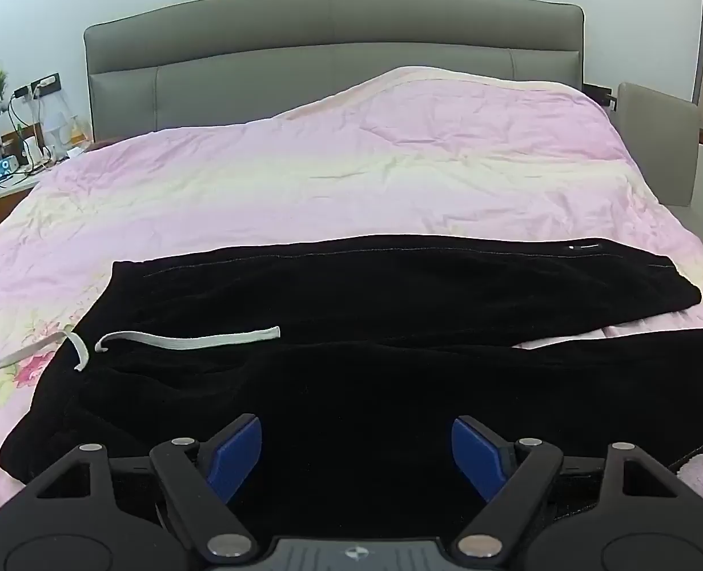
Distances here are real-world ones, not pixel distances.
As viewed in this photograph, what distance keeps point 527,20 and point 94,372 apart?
65.19 inches

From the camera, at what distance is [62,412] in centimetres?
34.7

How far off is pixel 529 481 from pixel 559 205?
0.800 m

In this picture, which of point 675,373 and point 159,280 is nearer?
point 675,373

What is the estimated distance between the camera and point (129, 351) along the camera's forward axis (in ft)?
1.488

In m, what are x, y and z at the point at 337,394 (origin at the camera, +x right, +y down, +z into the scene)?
(-0.013, 0.099, 0.373)

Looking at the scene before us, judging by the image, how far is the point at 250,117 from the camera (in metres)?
1.341

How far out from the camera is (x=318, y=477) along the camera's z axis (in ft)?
1.087

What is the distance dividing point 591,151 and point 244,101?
1.114 m

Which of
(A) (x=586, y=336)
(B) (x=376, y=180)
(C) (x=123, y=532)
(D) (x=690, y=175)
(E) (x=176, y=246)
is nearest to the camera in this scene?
(C) (x=123, y=532)

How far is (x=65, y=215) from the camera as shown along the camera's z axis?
0.830 metres

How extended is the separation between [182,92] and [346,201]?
991 millimetres

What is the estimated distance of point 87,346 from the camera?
1.491ft

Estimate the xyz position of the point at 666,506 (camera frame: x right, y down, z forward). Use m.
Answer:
(0.061, 0.041, 0.055)

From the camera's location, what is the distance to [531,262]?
580 mm

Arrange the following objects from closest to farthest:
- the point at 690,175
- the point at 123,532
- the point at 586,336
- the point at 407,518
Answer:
the point at 123,532 < the point at 407,518 < the point at 586,336 < the point at 690,175

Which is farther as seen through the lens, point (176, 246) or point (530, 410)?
point (176, 246)

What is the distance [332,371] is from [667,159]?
1441 millimetres

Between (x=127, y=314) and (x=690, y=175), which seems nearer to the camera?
(x=127, y=314)

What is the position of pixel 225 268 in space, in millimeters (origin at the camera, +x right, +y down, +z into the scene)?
(-183, -26, 591)

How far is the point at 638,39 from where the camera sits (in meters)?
1.274

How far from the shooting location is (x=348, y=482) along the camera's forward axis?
0.331m

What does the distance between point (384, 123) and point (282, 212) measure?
0.513 meters
